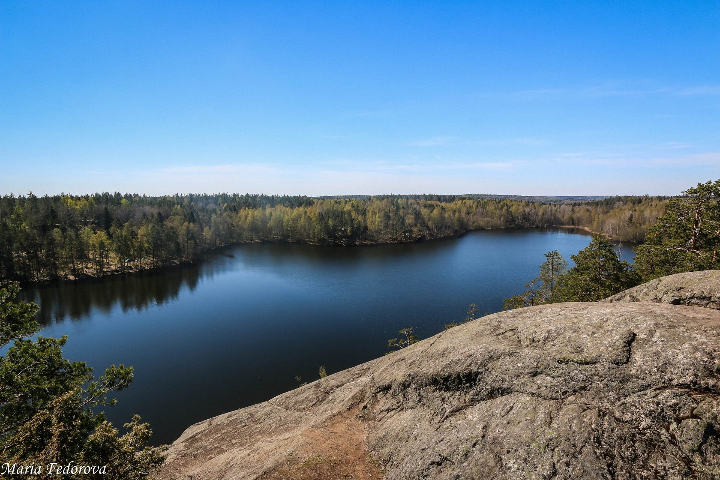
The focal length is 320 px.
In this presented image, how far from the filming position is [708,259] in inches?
659

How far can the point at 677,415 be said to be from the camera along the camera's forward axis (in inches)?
257

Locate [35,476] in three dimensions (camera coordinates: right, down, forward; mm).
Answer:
(-5917, 4322, 5840)

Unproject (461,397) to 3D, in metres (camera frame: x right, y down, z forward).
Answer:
(3.24, 5.01, 10.18)

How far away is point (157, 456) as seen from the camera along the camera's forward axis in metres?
7.87

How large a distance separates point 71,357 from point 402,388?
40.1 m

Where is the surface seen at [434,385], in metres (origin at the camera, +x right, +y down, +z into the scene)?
(2.62, 5.13, 11.29)

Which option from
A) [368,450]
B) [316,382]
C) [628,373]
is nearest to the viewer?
[628,373]

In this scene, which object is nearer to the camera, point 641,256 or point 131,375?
point 131,375

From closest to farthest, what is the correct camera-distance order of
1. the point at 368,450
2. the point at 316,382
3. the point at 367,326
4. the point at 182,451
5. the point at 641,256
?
the point at 368,450 → the point at 182,451 → the point at 316,382 → the point at 641,256 → the point at 367,326

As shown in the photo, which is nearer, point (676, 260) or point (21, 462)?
point (21, 462)

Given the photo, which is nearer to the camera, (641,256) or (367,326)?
(641,256)

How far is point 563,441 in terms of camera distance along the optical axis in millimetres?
7004

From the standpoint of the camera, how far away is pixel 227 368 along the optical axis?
32.5 meters

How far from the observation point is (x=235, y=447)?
13.7 metres

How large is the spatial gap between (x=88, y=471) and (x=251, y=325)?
37581 mm

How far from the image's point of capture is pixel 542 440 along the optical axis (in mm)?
7242

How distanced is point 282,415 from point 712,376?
15568mm

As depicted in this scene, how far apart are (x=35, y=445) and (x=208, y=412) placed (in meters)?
22.6

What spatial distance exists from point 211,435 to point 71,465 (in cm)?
1006

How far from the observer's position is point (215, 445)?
14.3 m

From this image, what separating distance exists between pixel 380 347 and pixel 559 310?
26.7 m

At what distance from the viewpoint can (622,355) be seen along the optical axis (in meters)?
7.96
